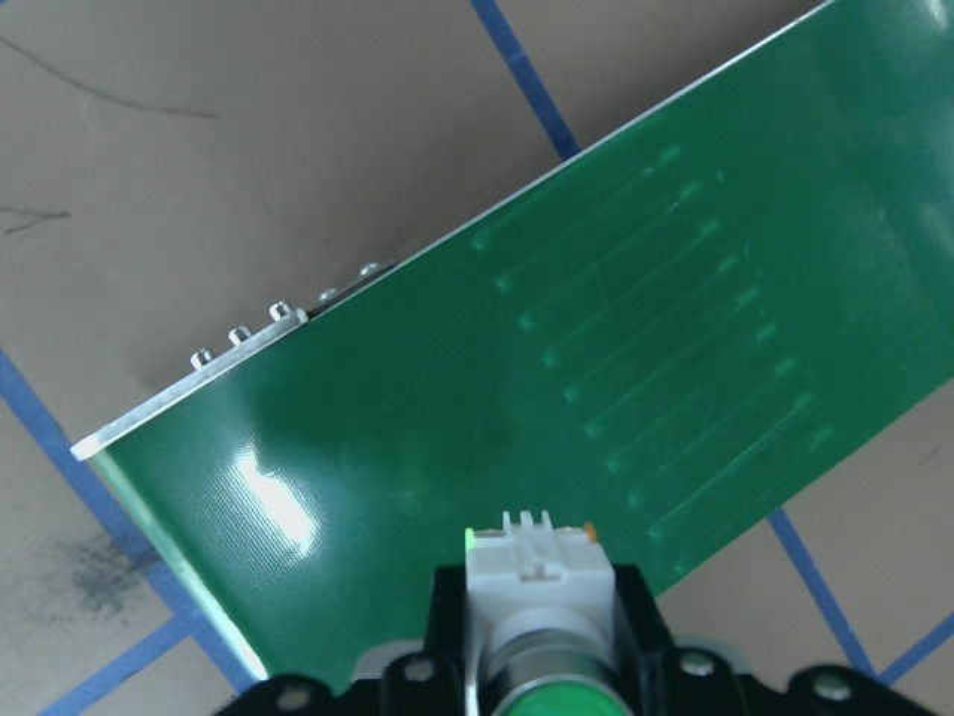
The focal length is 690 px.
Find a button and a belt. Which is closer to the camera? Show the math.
Button: at (541, 612), depth ≈ 14.0 cm
Belt: at (626, 373), depth ≈ 24.7 cm
Depths: 14.0 < 24.7
Answer: button
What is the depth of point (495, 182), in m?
0.301
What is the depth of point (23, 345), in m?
0.267
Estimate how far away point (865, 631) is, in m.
0.356
